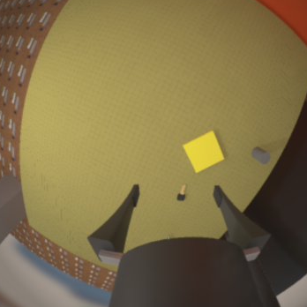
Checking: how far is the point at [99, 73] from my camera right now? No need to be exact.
28 centimetres
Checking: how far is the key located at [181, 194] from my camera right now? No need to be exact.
35 centimetres
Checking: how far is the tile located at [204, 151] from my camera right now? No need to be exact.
31 centimetres
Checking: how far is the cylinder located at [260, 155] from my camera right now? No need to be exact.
26 centimetres
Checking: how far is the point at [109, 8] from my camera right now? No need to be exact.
22 centimetres
